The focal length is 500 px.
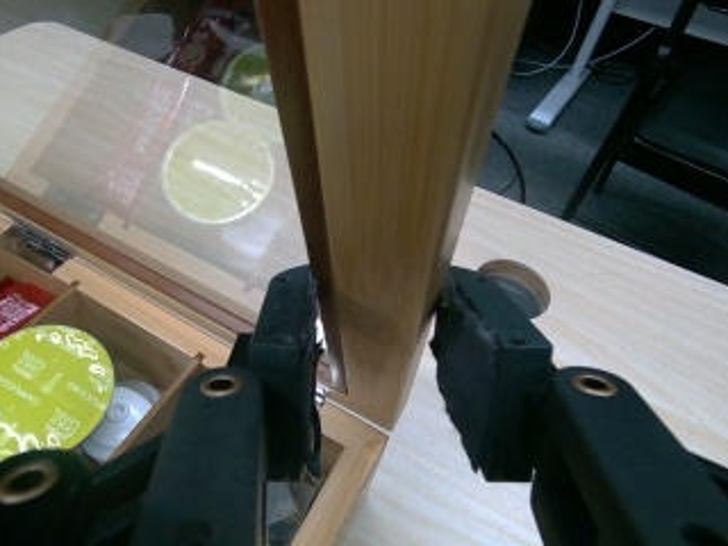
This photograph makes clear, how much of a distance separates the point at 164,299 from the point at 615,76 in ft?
6.733

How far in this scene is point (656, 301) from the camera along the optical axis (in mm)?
340

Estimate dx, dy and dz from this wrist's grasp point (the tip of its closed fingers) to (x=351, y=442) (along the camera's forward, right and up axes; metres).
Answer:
(0.067, -0.007, -0.055)

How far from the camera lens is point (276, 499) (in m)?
0.177

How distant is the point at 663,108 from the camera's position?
914 mm

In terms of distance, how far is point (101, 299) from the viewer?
0.674ft

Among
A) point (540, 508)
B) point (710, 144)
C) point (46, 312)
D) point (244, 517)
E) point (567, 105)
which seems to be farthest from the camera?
point (567, 105)

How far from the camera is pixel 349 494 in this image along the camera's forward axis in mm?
169

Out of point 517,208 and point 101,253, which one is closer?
point 101,253

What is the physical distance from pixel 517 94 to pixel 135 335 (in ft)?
5.727

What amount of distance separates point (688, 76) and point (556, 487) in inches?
46.05

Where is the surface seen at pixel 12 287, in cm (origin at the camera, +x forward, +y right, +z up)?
(24.0, -17.9, -0.7)

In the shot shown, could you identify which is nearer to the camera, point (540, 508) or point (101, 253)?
point (540, 508)

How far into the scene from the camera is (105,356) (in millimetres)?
191

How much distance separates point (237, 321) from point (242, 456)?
14.7 centimetres

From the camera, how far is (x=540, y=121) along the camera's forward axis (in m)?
1.564

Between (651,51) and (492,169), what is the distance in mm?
858

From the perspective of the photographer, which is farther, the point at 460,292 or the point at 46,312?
the point at 46,312

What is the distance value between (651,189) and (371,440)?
1534 mm

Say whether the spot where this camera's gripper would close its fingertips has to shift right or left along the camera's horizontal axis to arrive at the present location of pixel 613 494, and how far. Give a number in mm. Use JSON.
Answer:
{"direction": "right", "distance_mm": 24}

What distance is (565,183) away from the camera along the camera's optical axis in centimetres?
142.9

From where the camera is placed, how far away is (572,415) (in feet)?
0.211

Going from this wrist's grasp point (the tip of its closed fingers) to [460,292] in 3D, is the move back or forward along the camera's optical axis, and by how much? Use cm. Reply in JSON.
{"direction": "back", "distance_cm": 2.0}

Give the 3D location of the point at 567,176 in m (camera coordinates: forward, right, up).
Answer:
(1.449, 0.580, 0.277)

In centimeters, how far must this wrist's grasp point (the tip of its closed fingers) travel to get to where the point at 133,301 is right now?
13.9

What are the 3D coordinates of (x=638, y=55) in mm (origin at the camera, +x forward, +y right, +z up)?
(1817, 976, 777)

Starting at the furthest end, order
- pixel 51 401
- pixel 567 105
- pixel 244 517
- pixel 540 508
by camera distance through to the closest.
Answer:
pixel 567 105
pixel 51 401
pixel 540 508
pixel 244 517
